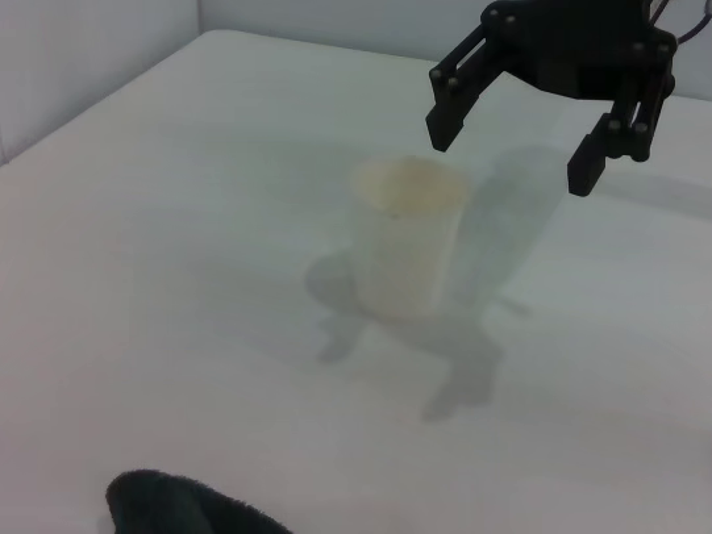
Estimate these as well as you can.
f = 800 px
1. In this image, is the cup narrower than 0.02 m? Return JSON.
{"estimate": false}
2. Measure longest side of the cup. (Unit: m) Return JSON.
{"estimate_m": 0.099}
